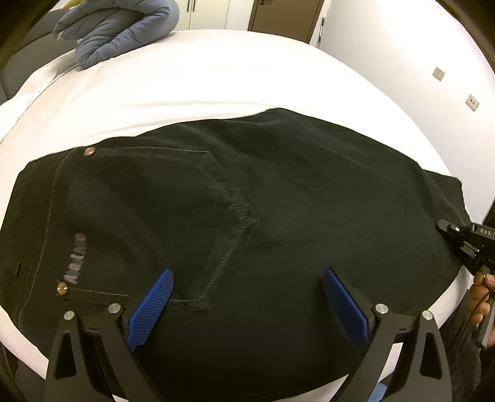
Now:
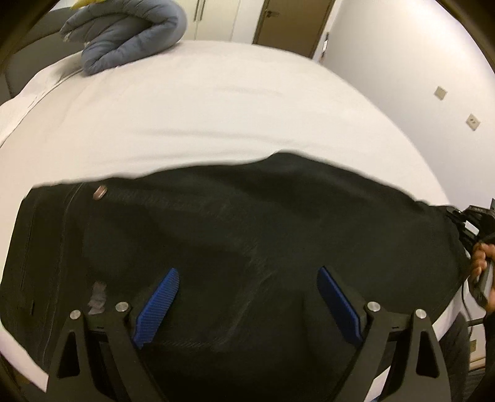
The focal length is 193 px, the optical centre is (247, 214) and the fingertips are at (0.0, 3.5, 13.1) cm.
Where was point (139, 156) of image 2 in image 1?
[128, 125]
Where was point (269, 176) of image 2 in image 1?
[254, 127]
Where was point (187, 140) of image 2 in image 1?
[176, 108]
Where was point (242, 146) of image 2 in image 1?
[230, 109]
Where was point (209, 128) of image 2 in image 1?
[198, 97]
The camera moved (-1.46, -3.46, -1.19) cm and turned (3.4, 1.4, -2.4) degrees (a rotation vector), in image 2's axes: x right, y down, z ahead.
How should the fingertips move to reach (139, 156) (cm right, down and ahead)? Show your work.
Same point in image 1: (128, 125)
Lens distortion: too large to triangulate
Depth by eye ~ 20.0 cm
Right of the camera ~ -13.3 cm
Down from the camera ~ -7.1 cm
From the fingertips = (right, down, depth) - fingertips = (-13.3, -7.1, 20.0) - (0.0, 3.5, 13.1) = (-13.3, -10.6, 6.9) cm
Between the fingers? no
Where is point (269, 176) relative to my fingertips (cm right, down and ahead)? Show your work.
Same point in image 1: (254, 127)
Lens distortion: too large to triangulate
Depth by eye ~ 18.7 cm
Right of the camera = (x - centre x) * depth / focal length = (269 - 247) * 18.7 / 193 = 2.1 cm
Down from the camera = (y - centre y) * depth / focal length = (176 - 214) * 18.7 / 193 = -3.7 cm
From the fingertips = (right, down, depth) - fingertips = (2.1, -3.7, 18.7) - (0.0, 3.5, 13.1) = (2.1, -7.2, 5.6) cm
Between the fingers? no
